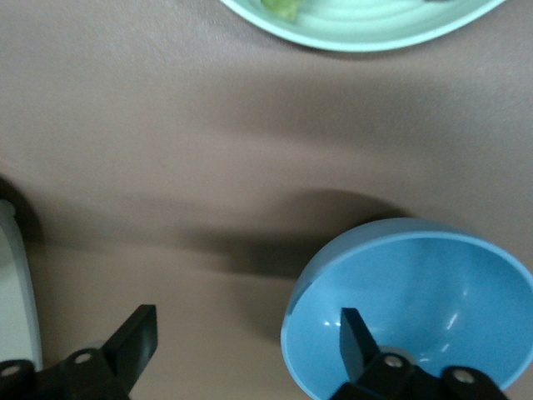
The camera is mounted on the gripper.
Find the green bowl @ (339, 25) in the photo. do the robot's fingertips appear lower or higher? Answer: In the photo, the robot's fingertips appear lower than the green bowl @ (339, 25).
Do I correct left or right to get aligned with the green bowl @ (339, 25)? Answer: The answer is right.
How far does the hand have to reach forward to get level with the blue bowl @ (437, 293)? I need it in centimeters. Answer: 5.1 cm along the approach axis.
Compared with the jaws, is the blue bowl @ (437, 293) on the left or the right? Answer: My answer: right.
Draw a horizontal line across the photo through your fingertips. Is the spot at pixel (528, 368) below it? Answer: Yes.
